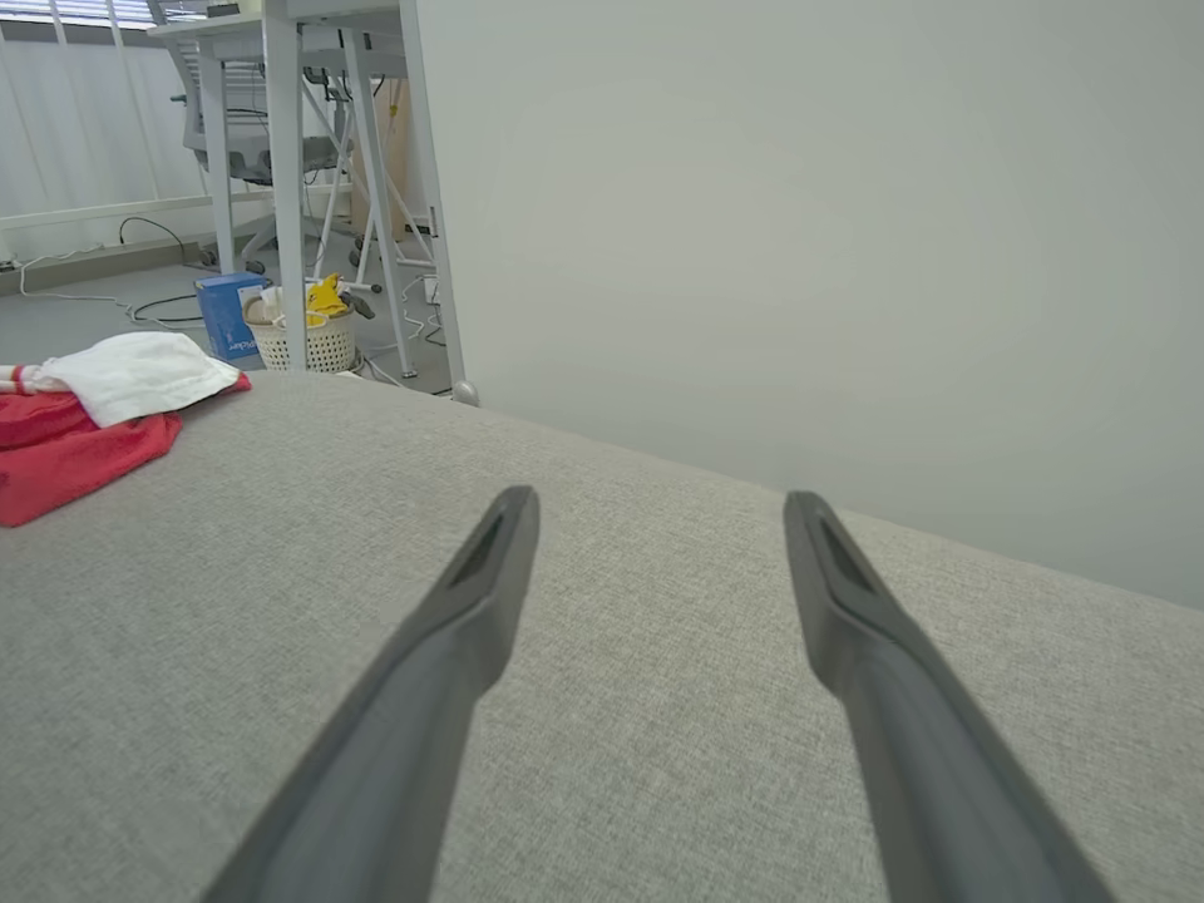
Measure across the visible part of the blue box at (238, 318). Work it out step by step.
Physical size ≈ 20.9 cm
Edges: (227, 273), (247, 355)
Size in the image = √((247 - 227)² + (355 - 273)²) = 84 px
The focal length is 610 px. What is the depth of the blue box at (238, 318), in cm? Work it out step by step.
Depth = focal length × physical size / size in the image = 610 × 20.9 / 84 = 151.8 cm
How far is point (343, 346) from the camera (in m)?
1.48
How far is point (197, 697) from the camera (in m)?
0.20
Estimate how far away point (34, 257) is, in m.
2.29
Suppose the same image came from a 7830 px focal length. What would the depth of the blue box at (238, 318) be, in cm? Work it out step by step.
Depth = focal length × physical size / size in the image = 7830 × 20.9 / 84 = 1948.2 cm
